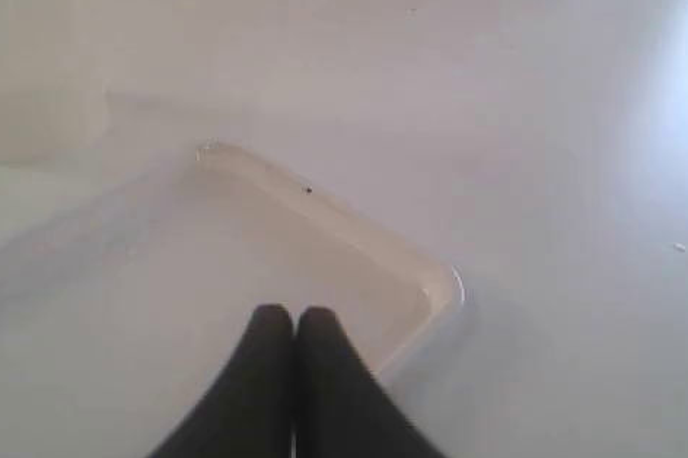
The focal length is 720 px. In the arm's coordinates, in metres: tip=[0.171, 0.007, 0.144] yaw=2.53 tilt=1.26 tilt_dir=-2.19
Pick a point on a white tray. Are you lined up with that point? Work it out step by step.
White tray: at (115, 334)
Going straight down, the gripper lands: below the picture
Offset right in the picture ≈ -0.065 m
Offset up in the picture ≈ 0.119 m
Picture right, in the arm's axes = (cos(yaw), sin(yaw)) = (cos(2.53), sin(2.53)) = (-0.819, 0.574)
Picture up, in the arm's axes = (-sin(yaw), cos(yaw)) = (-0.574, -0.819)
Move = offset right * picture right + offset up * picture up = -0.065 * (-0.819, 0.574) + 0.119 * (-0.574, -0.819) = (-0.015, -0.135) m
Target = tip + move = (0.171, 0.007) + (-0.015, -0.135) = (0.156, -0.128) m
Length of the move = sqrt((-0.015)^2 + (-0.135)^2) = 0.136 m
Lined up (within 0.02 m)? 0.136 >= 0.02, so no
